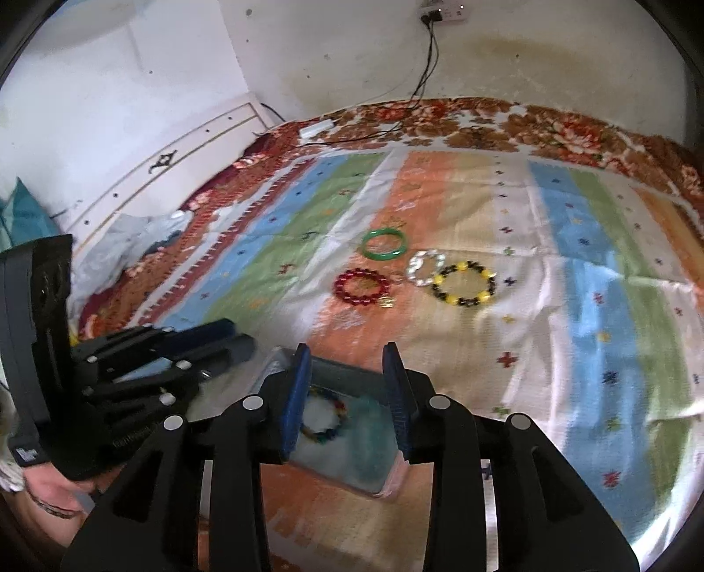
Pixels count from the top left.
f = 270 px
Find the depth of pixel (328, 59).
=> Roughly 83.7 cm.
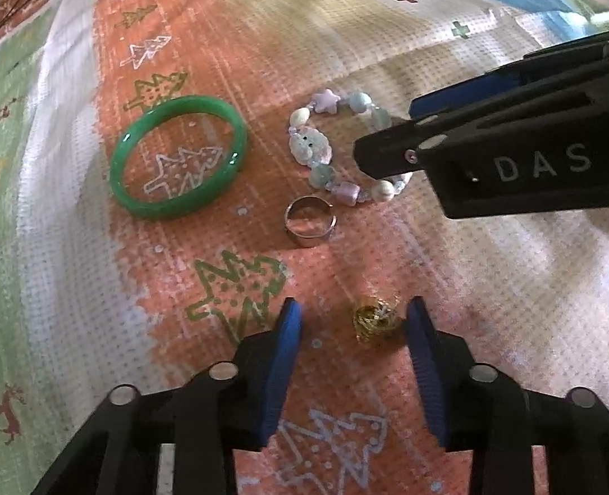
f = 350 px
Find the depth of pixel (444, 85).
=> Roughly 16.4 cm.
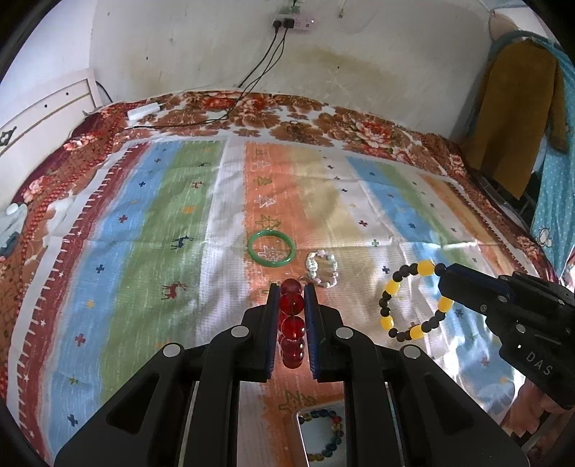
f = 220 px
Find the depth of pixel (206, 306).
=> Roughly 25.1 cm.
